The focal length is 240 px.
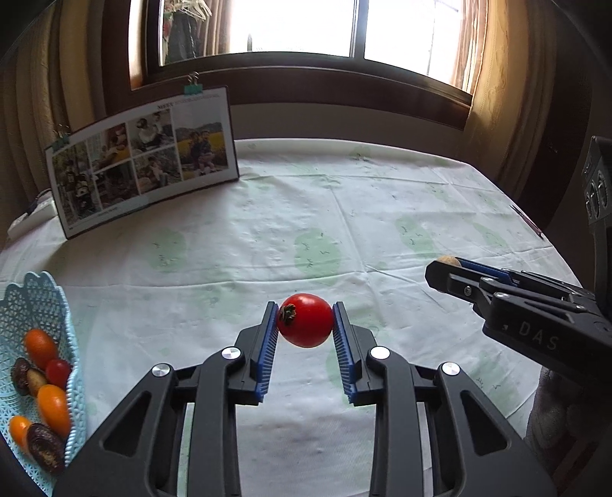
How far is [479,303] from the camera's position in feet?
0.312

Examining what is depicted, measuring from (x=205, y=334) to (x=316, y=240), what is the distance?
0.137 m

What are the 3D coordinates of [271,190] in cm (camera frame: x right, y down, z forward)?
(-4.2, -7.9, 30.0)

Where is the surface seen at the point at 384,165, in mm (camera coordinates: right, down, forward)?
(148, -155, 391)

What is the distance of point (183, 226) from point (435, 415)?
27.1 centimetres

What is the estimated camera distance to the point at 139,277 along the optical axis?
184 mm

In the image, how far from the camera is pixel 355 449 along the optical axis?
103 mm

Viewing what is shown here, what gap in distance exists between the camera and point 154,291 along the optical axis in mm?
176

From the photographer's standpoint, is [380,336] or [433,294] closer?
[380,336]

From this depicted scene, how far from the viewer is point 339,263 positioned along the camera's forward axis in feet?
0.706

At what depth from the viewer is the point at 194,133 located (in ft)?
0.864

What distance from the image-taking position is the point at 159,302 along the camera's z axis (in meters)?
0.168

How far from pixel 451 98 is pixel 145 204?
96.4 centimetres

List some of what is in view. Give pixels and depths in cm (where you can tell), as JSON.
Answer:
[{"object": "blue basket", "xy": [36, 301]}, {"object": "propped photo board", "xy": [141, 161], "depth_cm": 24.0}, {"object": "red tomato", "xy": [305, 320], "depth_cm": 10.6}]

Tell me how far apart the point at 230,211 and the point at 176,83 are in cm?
55.5

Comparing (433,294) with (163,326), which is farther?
(433,294)

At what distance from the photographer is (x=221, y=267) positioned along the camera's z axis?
20.3 cm
